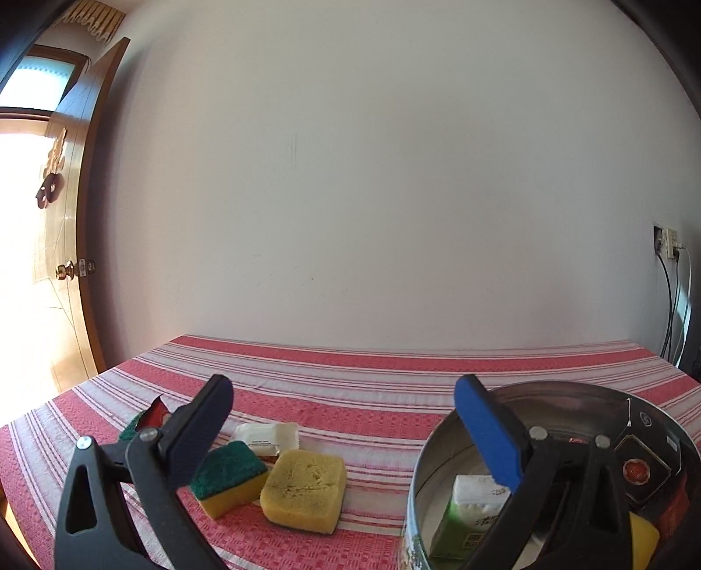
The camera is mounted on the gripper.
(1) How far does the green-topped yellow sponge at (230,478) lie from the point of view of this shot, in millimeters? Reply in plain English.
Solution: Looking through the camera, the green-topped yellow sponge at (230,478) is about 159 millimeters away.
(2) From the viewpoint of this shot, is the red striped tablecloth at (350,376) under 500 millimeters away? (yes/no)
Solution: Yes.
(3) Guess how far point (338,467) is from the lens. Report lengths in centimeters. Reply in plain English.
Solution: The camera sees point (338,467) at a depth of 18.0 centimeters.
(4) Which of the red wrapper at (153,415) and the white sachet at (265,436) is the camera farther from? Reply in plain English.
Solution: Checking the red wrapper at (153,415) against the white sachet at (265,436), the farther from the camera turns out to be the white sachet.
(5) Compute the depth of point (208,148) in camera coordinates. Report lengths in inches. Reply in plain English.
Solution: Point (208,148) is at a depth of 19.3 inches.
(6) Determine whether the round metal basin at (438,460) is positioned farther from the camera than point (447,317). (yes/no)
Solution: No.
